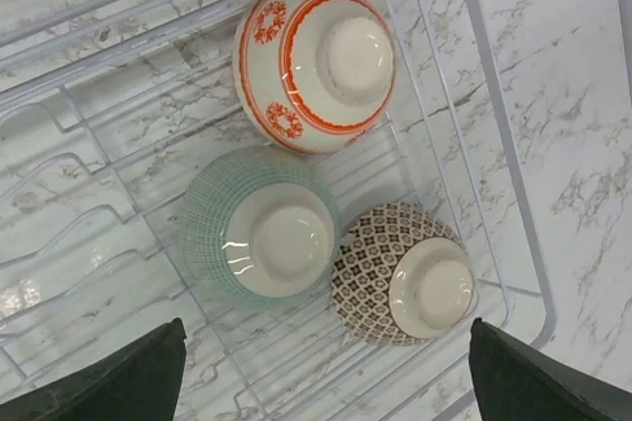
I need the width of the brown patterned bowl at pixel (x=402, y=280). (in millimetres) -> 101 mm, roughly.
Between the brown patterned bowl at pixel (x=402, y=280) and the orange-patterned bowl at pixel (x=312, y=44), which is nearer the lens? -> That's the orange-patterned bowl.
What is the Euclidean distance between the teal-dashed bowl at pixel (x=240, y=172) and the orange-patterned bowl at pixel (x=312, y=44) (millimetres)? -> About 85 mm.
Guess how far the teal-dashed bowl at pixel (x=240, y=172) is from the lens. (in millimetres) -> I'd say 303 mm.
